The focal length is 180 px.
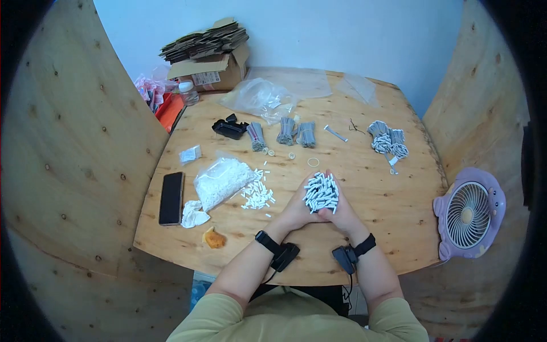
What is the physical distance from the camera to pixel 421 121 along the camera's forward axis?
590 mm

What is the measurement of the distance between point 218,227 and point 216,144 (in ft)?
0.89

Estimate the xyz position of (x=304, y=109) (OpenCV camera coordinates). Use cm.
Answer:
(13.7, -21.2, 61.2)

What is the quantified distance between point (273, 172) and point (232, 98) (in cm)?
37.5

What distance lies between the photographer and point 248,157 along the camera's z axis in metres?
0.52

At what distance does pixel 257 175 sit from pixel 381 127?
0.45m

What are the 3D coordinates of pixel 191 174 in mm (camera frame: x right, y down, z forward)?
(-237, 24, 511)

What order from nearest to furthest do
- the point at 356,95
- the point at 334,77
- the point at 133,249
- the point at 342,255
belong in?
the point at 342,255, the point at 133,249, the point at 356,95, the point at 334,77

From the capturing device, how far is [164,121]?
627 mm

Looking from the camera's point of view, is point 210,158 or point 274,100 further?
point 274,100

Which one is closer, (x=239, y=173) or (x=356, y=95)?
(x=239, y=173)

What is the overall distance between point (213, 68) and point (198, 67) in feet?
0.22

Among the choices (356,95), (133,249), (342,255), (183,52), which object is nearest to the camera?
(342,255)

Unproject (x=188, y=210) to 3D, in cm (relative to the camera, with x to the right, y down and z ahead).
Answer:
(-20.6, 11.5, 41.8)

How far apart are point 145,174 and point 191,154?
0.588 ft

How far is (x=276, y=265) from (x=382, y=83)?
1.02 meters

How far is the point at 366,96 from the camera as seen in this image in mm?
665

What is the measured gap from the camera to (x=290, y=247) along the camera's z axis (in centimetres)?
34.2

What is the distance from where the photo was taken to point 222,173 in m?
0.44

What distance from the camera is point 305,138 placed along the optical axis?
503 mm

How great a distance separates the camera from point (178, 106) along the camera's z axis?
0.68m

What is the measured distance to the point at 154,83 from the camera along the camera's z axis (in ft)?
2.01

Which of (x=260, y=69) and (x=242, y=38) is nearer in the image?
(x=242, y=38)
